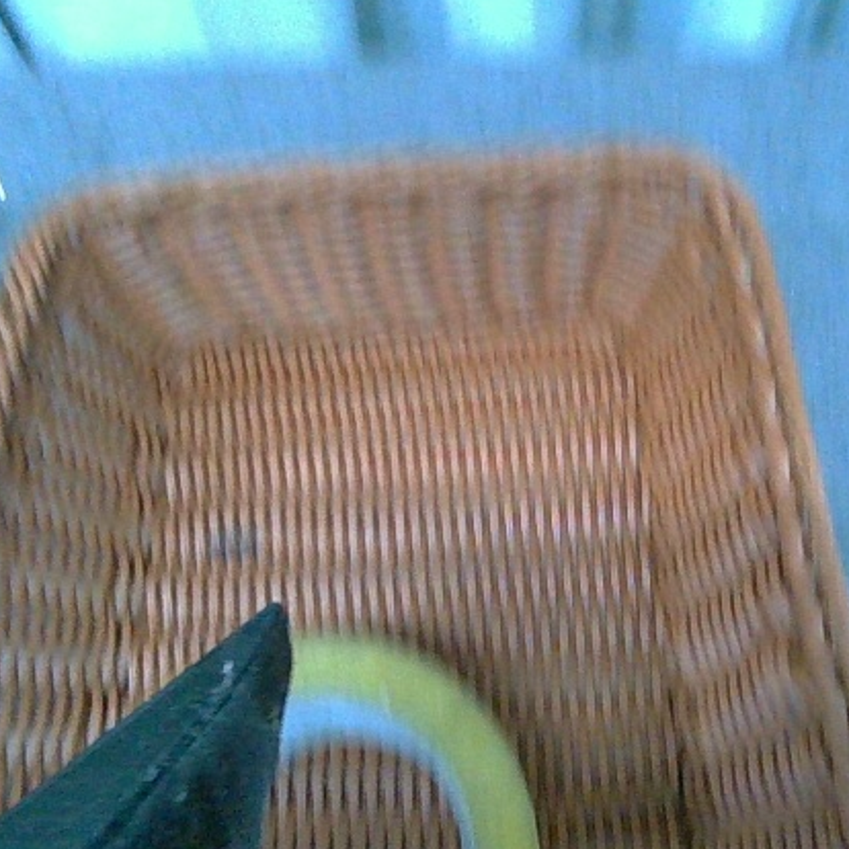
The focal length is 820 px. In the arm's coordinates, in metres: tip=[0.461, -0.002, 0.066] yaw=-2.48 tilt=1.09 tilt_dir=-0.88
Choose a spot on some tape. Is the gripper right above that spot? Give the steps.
Tape: pixel (487, 782)
Spot straight below the gripper: (575, 811)
Gap right in the image ≈ -0.021 m
Gap up in the image ≈ -0.001 m
Image right, in the arm's axes = (cos(yaw), sin(yaw)) = (cos(-2.48), sin(-2.48)) = (-0.789, -0.614)
Image up, in the arm's axes = (-sin(yaw), cos(yaw)) = (0.614, -0.789)
Move = gap right × image right + gap up × image up = -0.021 × (-0.789, -0.614) + (-0.001) × (0.614, -0.789) = (0.016, 0.014) m
Target = tip + move = (0.461, -0.002) + (0.016, 0.014) = (0.477, 0.012) m
Length of the move = √(0.016² + 0.014²) = 0.021 m
Lined up (within 0.02 m)? 0.021 ≥ 0.02, so no
